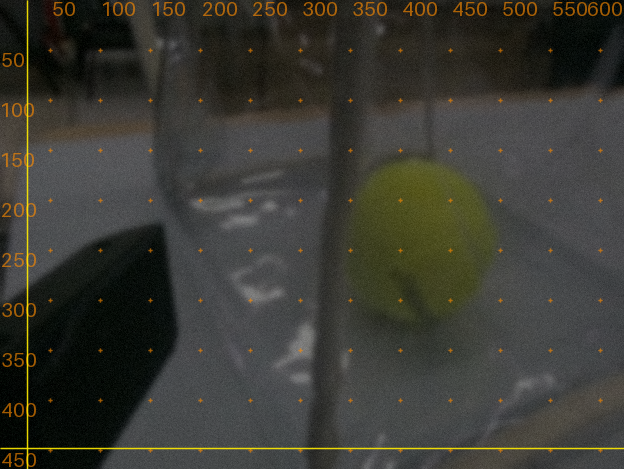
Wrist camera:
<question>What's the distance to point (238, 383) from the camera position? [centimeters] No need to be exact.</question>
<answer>21 cm.</answer>
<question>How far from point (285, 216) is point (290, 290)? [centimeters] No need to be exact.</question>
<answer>7 cm.</answer>
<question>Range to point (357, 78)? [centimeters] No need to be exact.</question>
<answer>8 cm.</answer>
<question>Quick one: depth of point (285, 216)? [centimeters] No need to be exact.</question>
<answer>32 cm.</answer>
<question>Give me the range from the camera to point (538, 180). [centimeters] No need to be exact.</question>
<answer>37 cm.</answer>
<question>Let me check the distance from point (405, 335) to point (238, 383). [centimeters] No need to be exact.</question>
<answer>7 cm.</answer>
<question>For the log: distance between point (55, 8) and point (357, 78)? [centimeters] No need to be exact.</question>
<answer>304 cm.</answer>
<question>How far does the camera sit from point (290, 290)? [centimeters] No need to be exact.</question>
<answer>25 cm.</answer>
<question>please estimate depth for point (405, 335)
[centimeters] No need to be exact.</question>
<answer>22 cm.</answer>
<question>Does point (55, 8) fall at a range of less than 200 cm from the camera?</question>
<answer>No.</answer>
